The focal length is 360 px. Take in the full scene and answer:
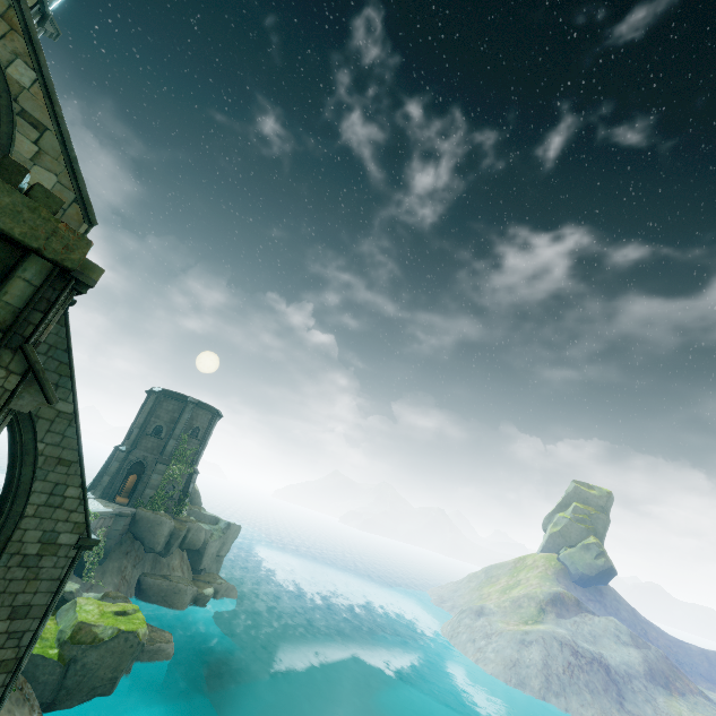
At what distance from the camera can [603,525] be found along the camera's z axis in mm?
59946

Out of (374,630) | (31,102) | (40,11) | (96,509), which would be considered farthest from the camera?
(374,630)

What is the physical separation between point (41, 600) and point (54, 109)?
43.3 feet

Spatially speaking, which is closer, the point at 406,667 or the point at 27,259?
the point at 27,259

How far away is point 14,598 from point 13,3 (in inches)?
592

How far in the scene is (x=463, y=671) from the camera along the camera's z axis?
33.7m

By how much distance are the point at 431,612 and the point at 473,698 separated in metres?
28.5

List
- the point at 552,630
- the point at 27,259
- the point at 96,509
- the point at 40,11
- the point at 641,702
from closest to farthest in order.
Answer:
1. the point at 27,259
2. the point at 40,11
3. the point at 96,509
4. the point at 641,702
5. the point at 552,630

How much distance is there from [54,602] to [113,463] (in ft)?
77.0

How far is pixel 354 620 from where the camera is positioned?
5766 centimetres

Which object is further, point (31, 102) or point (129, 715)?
point (129, 715)

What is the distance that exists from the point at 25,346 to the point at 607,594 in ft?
238

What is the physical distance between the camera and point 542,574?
2109 inches

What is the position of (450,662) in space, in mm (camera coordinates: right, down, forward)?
(9238, 30303, 35862)

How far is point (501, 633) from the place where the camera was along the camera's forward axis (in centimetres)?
3649

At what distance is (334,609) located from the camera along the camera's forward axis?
62163 millimetres

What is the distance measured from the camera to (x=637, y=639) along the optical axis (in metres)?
37.1

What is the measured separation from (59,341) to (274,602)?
2518 inches

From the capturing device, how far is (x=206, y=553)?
108 feet

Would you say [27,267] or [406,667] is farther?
[406,667]

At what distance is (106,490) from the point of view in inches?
1151

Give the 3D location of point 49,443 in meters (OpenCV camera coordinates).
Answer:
(-8.37, 2.33, 9.82)

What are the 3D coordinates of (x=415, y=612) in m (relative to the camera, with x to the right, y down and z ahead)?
(9.03, 39.84, 56.41)
